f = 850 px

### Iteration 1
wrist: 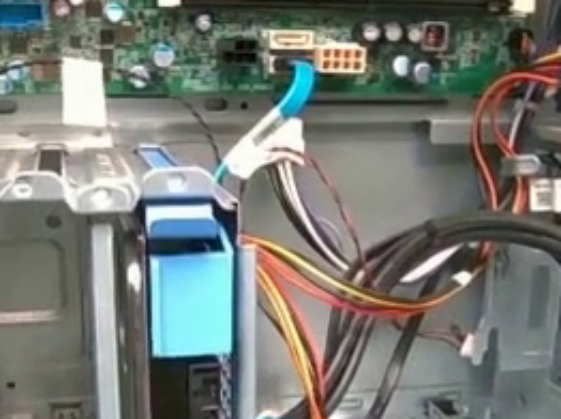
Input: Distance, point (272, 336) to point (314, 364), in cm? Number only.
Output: 6.5
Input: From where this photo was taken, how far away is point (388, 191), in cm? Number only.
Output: 38.9
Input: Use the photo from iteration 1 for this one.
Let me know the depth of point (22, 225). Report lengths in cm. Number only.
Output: 35.2

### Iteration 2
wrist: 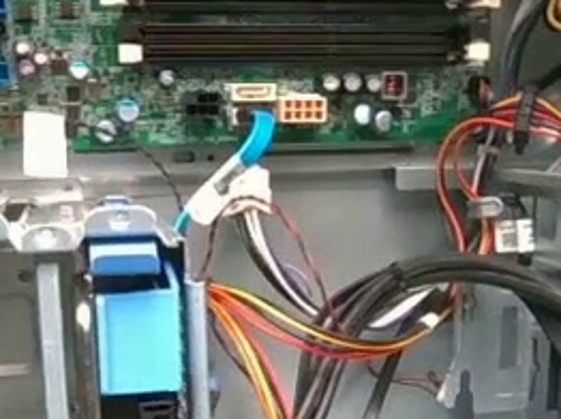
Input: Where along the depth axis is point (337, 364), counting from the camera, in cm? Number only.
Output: 33.2
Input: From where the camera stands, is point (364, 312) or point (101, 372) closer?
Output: point (101, 372)
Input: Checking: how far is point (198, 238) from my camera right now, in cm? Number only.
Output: 36.6
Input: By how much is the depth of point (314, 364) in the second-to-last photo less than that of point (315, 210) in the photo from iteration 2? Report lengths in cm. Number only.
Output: 6.9
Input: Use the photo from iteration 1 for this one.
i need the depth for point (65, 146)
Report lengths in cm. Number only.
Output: 33.7
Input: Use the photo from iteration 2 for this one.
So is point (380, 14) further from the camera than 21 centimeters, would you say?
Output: yep
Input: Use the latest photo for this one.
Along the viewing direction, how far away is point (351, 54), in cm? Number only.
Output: 35.9
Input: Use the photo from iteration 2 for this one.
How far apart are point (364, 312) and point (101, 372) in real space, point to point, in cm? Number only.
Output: 14.7
